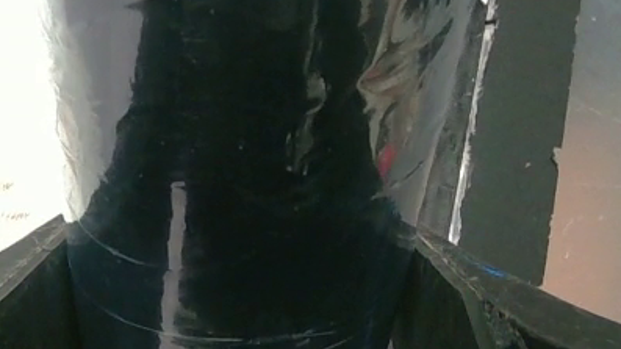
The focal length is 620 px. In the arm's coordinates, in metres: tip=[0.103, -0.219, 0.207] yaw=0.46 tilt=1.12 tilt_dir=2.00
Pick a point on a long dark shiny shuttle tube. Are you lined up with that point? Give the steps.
Long dark shiny shuttle tube: pixel (260, 46)
Going straight down, the gripper lands at: (241, 219)
Offset right in the picture ≈ -0.003 m
Offset up in the picture ≈ 0.013 m
Picture right, in the arm's axes = (cos(yaw), sin(yaw)) = (cos(0.46), sin(0.46)) = (0.896, 0.444)
Picture up, in the arm's axes = (-sin(yaw), cos(yaw)) = (-0.444, 0.896)
Move = offset right × picture right + offset up × picture up = -0.003 × (0.896, 0.444) + 0.013 × (-0.444, 0.896) = (-0.008, 0.010) m
Goal = tip + move = (0.103, -0.219) + (-0.008, 0.010) = (0.095, -0.209) m
Length of the move = √((-0.008)² + 0.010²) = 0.013 m
Lined up (within 0.02 m)? 0.013 < 0.02, so yes
